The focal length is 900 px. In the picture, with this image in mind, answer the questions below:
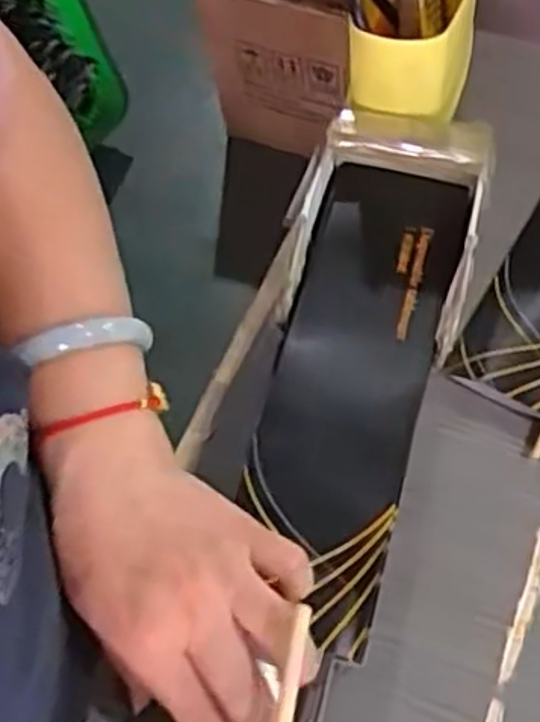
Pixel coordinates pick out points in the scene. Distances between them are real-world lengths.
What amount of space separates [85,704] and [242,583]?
122mm

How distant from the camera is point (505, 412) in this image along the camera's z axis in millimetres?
507

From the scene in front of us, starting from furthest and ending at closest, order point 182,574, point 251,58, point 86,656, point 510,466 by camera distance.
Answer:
1. point 251,58
2. point 510,466
3. point 86,656
4. point 182,574

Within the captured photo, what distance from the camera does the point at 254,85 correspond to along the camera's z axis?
129.9 cm

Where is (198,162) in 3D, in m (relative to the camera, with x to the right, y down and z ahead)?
(-0.112, -0.315, 1.427)

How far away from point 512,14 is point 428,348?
30.6 centimetres

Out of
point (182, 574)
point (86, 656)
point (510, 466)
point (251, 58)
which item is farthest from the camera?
point (251, 58)

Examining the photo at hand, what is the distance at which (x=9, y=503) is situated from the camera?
320 mm

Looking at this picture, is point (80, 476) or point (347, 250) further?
point (347, 250)

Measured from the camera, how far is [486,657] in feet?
1.502

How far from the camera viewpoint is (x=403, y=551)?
48.5 cm

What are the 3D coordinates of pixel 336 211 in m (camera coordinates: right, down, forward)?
(0.040, -0.090, 0.536)

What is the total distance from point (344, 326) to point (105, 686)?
0.220 metres

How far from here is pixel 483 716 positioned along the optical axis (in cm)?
44.6

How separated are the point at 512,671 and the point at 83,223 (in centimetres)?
30.5

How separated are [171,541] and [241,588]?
35mm

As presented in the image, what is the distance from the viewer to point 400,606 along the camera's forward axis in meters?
0.472

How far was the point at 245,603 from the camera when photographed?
1.251 feet

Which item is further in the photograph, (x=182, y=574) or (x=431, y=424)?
(x=431, y=424)

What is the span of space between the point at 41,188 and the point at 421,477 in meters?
0.251

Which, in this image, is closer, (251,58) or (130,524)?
(130,524)

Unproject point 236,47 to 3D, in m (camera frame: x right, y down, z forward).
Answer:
(-0.047, -0.437, 1.235)

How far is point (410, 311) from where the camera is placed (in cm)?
50.9
